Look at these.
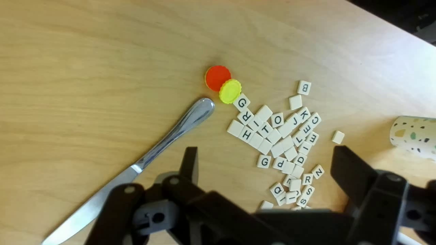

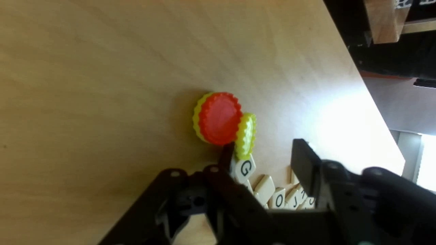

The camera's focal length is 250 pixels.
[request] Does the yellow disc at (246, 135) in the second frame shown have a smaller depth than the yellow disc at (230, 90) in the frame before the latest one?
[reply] yep
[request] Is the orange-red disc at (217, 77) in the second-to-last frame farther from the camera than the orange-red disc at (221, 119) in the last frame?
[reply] yep
